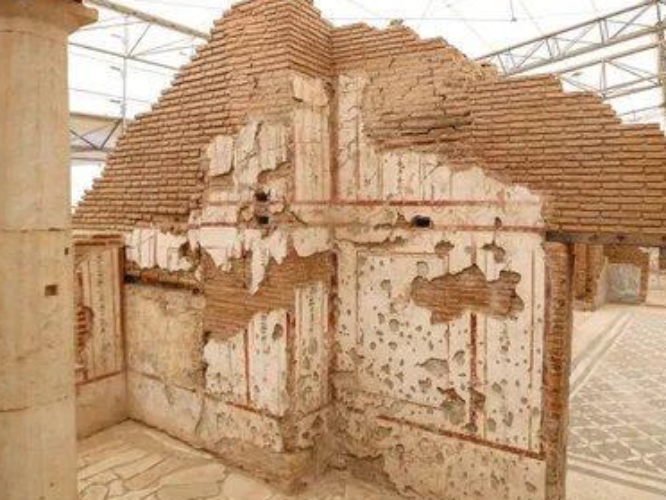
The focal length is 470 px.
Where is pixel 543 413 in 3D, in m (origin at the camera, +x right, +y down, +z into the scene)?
(1.76, 1.35, 3.89)

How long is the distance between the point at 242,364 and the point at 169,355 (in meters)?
1.24

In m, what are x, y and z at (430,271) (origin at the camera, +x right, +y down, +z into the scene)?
(0.93, 0.19, 4.40)

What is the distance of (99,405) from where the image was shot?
5.98 meters

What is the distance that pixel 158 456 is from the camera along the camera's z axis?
546cm

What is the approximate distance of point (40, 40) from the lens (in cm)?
282

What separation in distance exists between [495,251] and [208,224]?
298 cm

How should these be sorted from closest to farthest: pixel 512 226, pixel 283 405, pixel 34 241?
pixel 34 241 → pixel 512 226 → pixel 283 405

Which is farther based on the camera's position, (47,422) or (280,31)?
(280,31)

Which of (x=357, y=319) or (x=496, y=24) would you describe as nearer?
(x=357, y=319)

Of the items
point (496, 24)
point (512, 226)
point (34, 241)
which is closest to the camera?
point (34, 241)

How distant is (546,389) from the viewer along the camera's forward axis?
3869mm

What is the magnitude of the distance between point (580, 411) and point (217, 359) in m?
5.15

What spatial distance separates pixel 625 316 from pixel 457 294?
10958mm

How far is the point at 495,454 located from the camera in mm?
4124

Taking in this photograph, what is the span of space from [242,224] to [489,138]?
254 cm

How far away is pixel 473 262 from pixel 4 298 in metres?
3.36

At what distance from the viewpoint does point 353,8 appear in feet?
28.6

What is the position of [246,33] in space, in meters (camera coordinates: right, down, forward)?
(-0.87, -2.22, 4.82)

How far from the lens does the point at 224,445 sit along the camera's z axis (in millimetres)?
5254

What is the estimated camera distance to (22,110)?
2.82 meters

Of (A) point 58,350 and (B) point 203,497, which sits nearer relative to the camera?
(A) point 58,350

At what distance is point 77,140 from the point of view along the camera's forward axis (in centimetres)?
1169
